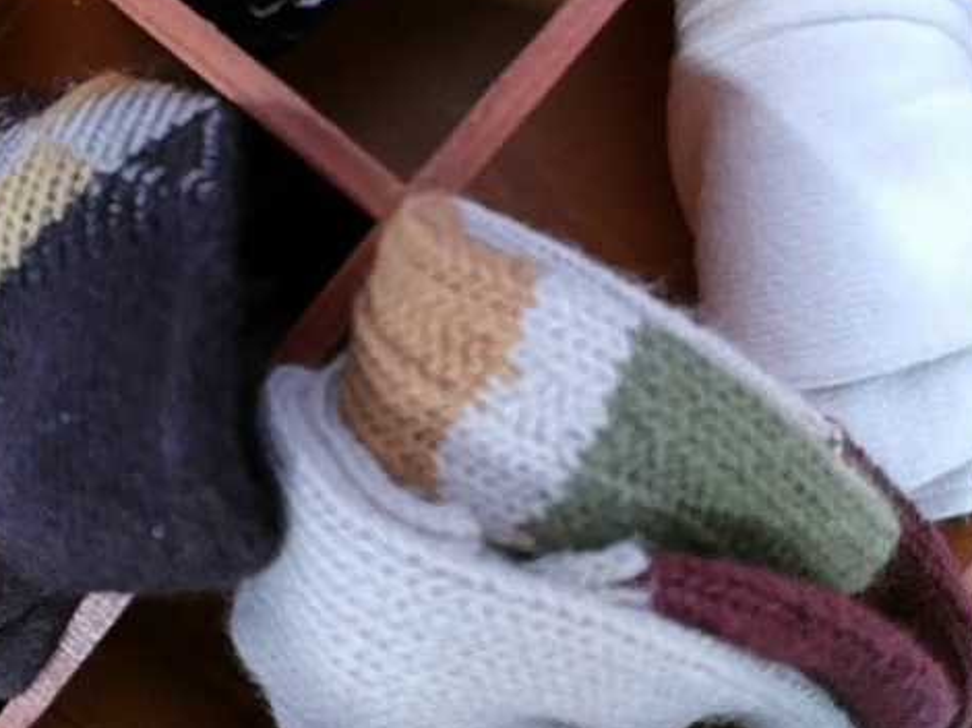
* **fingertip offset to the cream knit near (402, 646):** 0.5 cm to the left, 4.3 cm up, 3.1 cm back
